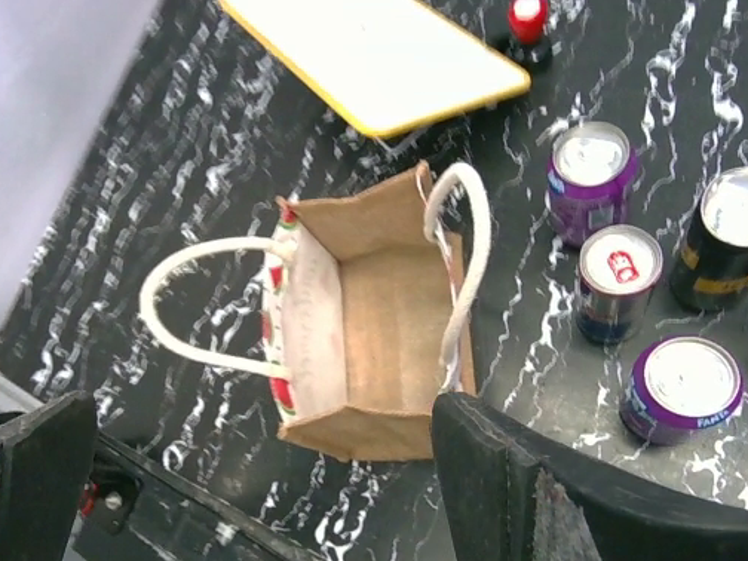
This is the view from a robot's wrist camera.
Estimate the distance between the fingertips and the black can at (722, 258).
Answer:
383 mm
Camera view: the purple can at (686, 388) left or right of the gripper?
Answer:
Right
Along the gripper's axis, how far is the purple can at (686, 388) ahead of the jaws?
Answer:
128 mm
